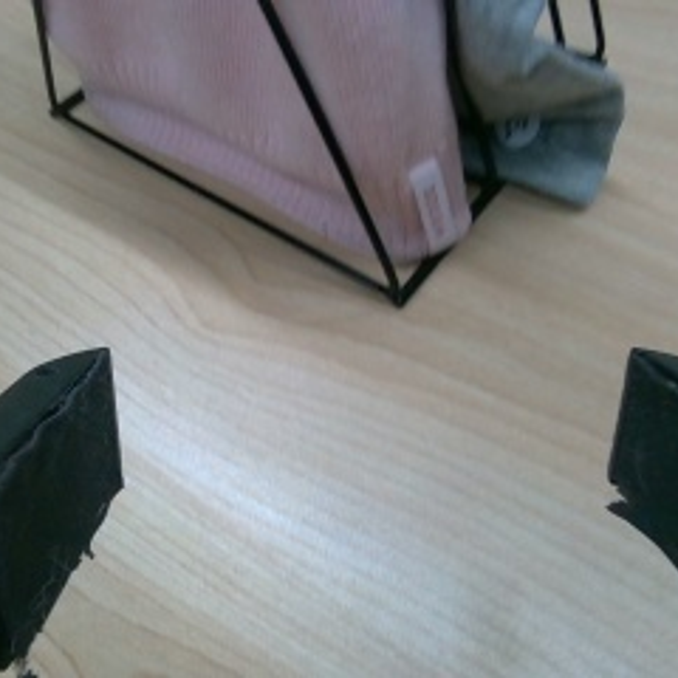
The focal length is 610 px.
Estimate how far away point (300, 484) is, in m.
0.173
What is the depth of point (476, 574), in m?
0.157
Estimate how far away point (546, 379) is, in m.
0.186
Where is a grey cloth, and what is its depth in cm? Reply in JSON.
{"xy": [549, 94], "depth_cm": 19.1}
